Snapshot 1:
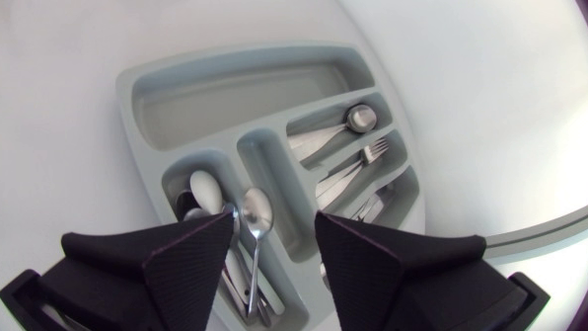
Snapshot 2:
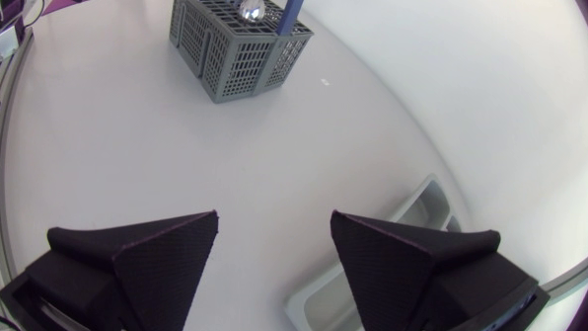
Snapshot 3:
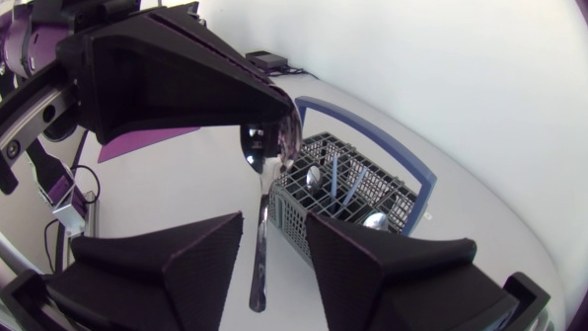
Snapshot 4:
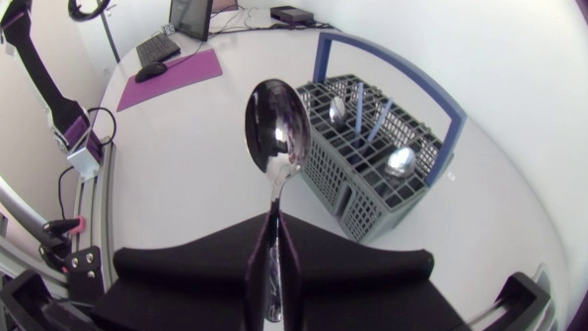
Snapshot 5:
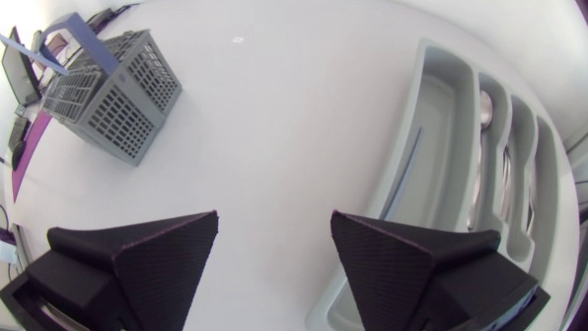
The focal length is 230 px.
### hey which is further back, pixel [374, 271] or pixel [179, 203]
Pixel [179, 203] sits farther back.

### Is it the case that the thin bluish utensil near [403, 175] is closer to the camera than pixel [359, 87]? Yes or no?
Yes

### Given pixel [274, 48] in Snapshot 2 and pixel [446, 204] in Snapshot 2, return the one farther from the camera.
My answer is pixel [446, 204] in Snapshot 2.

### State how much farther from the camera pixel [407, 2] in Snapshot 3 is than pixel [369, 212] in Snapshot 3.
20.5 cm more distance.

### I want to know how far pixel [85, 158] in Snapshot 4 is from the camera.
It's 28.8 cm away.

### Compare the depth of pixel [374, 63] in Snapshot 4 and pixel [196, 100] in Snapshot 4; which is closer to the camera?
I'd say pixel [196, 100] in Snapshot 4.

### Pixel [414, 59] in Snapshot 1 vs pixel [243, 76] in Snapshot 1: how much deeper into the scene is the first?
24.5 cm, approximately.

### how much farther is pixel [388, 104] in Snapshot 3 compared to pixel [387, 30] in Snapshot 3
Something like 12.8 cm.

